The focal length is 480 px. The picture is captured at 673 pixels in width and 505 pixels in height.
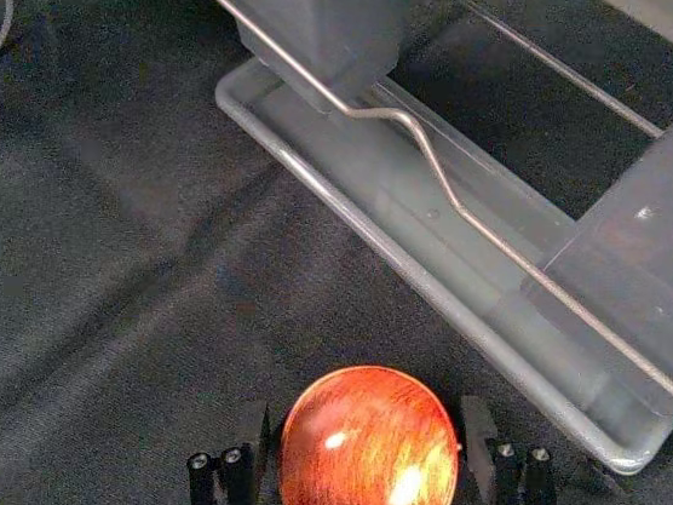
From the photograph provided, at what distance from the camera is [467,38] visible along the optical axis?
10.19 inches

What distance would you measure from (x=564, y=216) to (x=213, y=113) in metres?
0.177

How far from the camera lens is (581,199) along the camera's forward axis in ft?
0.743

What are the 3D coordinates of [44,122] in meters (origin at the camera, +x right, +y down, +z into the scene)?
(-0.152, -0.067, 0.242)

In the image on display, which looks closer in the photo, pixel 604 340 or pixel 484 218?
pixel 604 340

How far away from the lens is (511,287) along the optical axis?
196mm

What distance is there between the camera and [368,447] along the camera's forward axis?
17.4 centimetres

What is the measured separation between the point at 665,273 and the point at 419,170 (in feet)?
0.412

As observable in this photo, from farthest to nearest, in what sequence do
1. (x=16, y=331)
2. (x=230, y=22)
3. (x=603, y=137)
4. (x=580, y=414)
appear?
(x=230, y=22) > (x=603, y=137) > (x=16, y=331) > (x=580, y=414)

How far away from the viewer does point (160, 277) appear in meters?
0.212

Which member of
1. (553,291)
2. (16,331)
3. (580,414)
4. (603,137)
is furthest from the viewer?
(603,137)

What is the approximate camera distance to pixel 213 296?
20.8 centimetres

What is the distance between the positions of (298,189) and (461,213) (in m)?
0.109

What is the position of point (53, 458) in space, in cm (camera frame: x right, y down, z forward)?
(-11.1, 8.1, 18.7)

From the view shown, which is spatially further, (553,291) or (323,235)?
(323,235)

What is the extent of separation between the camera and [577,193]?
0.745 ft

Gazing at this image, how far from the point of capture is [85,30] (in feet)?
0.867

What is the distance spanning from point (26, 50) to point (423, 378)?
273 mm

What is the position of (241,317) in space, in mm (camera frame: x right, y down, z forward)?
(-41, 28, 205)

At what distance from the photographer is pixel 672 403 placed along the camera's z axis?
13.5 cm

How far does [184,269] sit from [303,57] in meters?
0.106

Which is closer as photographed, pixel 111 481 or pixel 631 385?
pixel 631 385

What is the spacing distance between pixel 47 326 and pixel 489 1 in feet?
0.930
